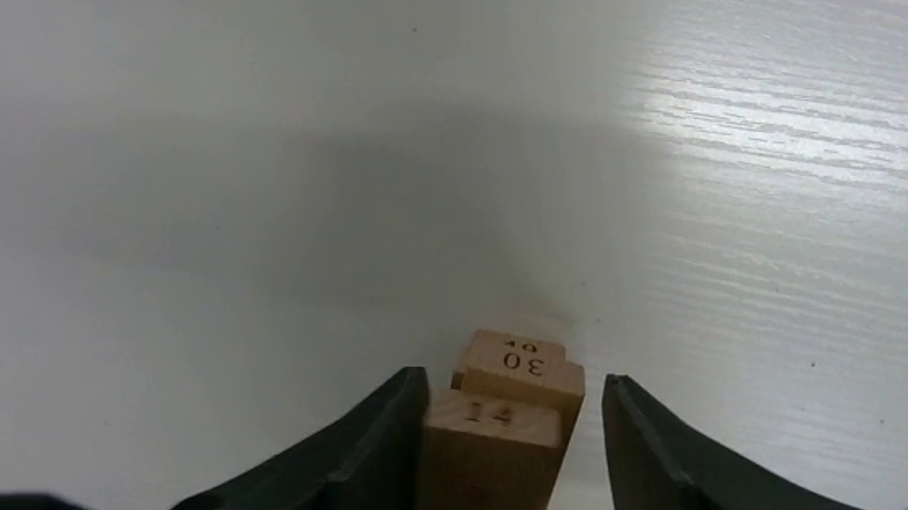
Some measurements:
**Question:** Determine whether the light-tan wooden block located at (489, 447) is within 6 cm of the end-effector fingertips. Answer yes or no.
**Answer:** Yes

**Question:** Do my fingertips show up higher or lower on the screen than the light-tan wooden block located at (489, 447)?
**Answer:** Higher

